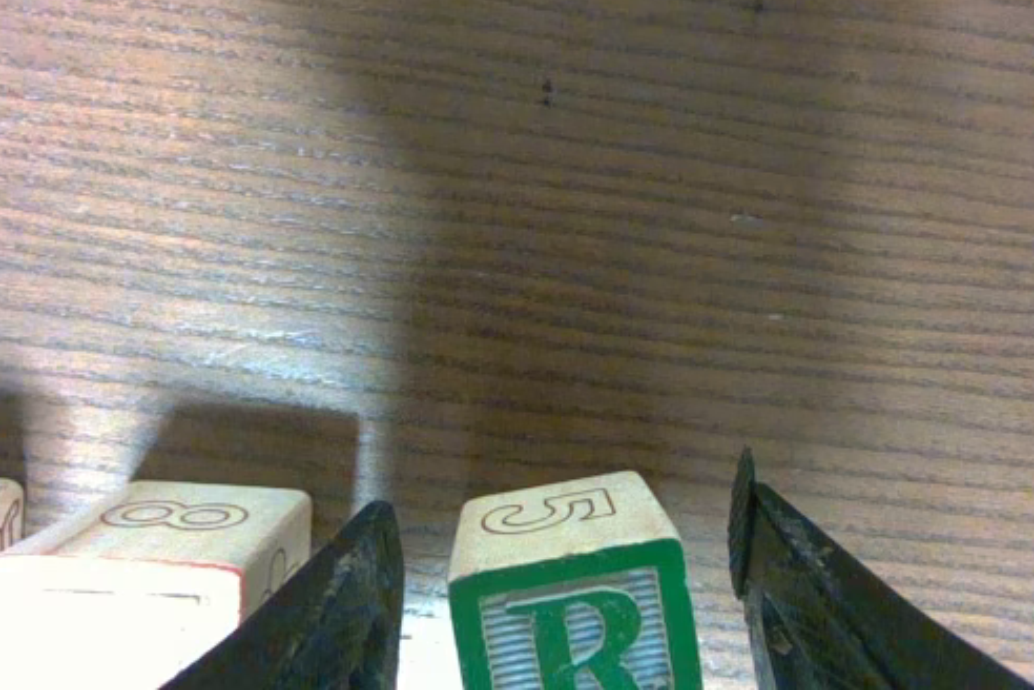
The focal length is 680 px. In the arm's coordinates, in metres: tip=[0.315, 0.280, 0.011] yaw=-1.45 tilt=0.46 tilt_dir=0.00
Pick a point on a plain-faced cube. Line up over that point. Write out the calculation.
Plain-faced cube: pixel (114, 596)
Going straight down, the gripper lands at: (553, 558)
Error right in the image ≈ -0.053 m
Error up in the image ≈ 0.000 m
Image right, in the arm's axes = (cos(yaw), sin(yaw)) = (cos(-1.45), sin(-1.45)) = (0.121, -0.993)
Image up, in the arm's axes = (-sin(yaw), cos(yaw)) = (0.993, 0.121)
Move = error right × image right + error up × image up = -0.053 × (0.121, -0.993) + 0.000 × (0.993, 0.121) = (-0.006, 0.053) m
Target = tip + move = (0.315, 0.280) + (-0.006, 0.053) = (0.309, 0.333) m
Length of the move = √((-0.006)² + 0.053²) = 0.053 m
Lined up before the move (within 0.02 m)? 0.053 ≥ 0.02, so no
